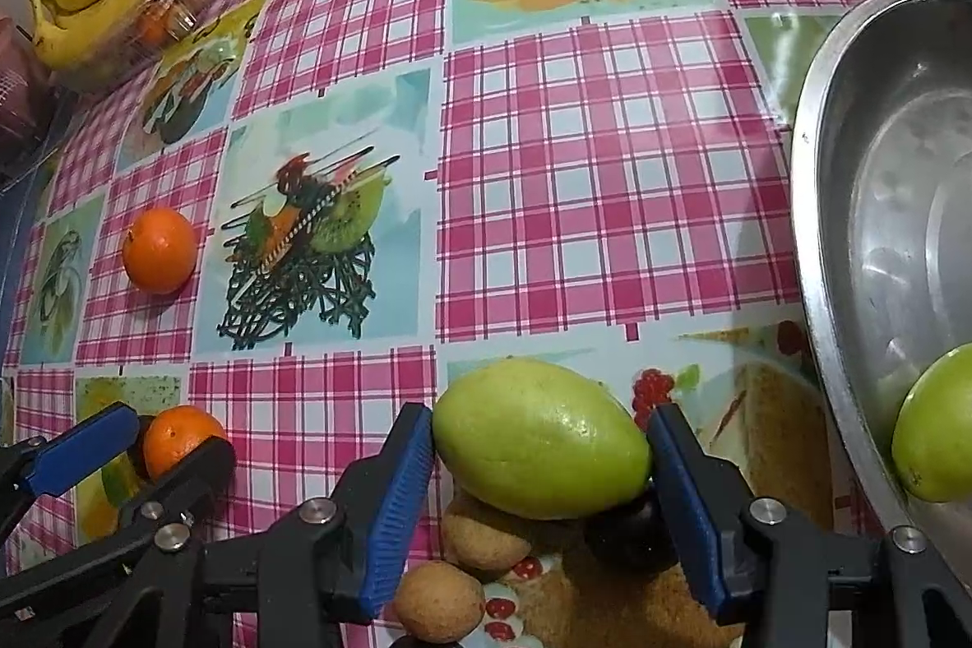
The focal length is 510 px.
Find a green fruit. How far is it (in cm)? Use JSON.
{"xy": [531, 438], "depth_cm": 10.6}
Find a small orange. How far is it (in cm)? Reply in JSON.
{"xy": [161, 238], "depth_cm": 17.4}
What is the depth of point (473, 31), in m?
0.20
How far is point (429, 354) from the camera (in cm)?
15.9
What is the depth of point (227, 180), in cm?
20.9
